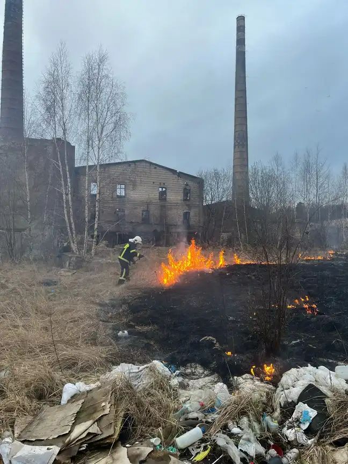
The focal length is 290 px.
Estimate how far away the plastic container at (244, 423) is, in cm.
274.7
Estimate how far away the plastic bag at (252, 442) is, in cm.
249.8
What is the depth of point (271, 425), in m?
2.704
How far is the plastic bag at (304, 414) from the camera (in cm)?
270.5
